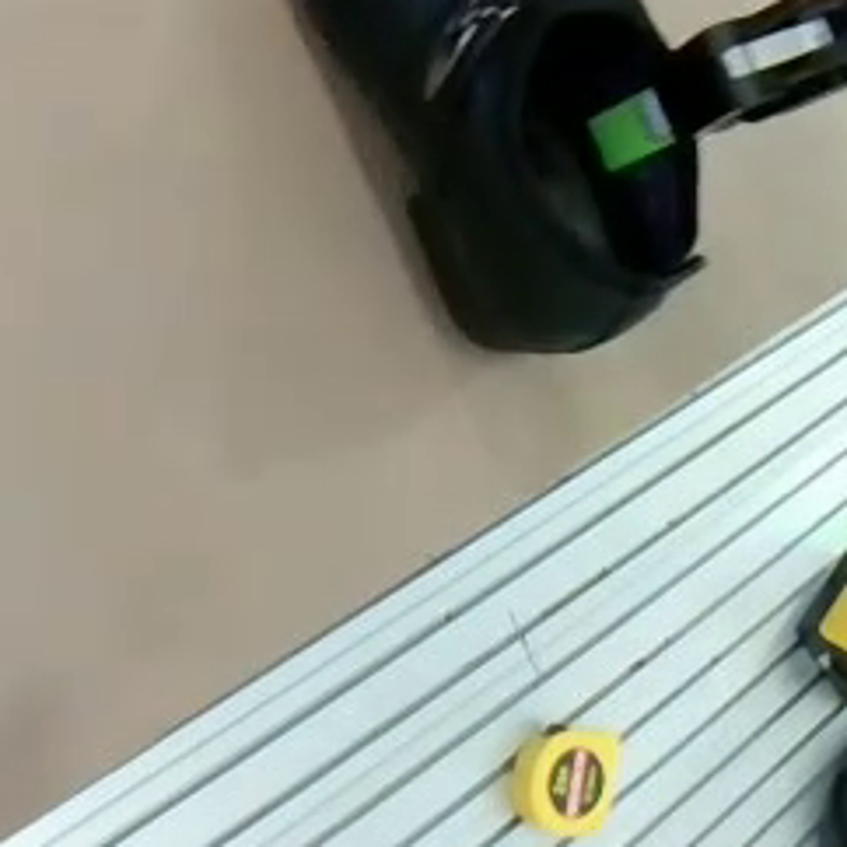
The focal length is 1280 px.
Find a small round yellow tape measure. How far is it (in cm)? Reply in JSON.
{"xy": [568, 768], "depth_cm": 69.3}
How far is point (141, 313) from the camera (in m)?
0.43
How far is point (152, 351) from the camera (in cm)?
43.7
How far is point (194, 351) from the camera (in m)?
0.45
